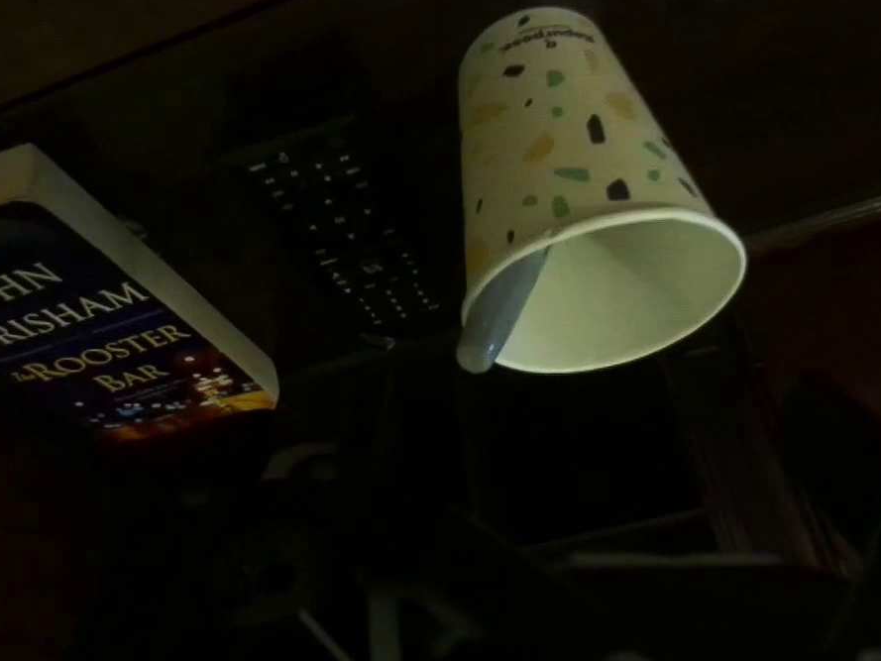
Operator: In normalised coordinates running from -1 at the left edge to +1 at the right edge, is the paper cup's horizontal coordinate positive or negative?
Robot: positive
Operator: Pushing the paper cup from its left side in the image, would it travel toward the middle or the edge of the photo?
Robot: the edge
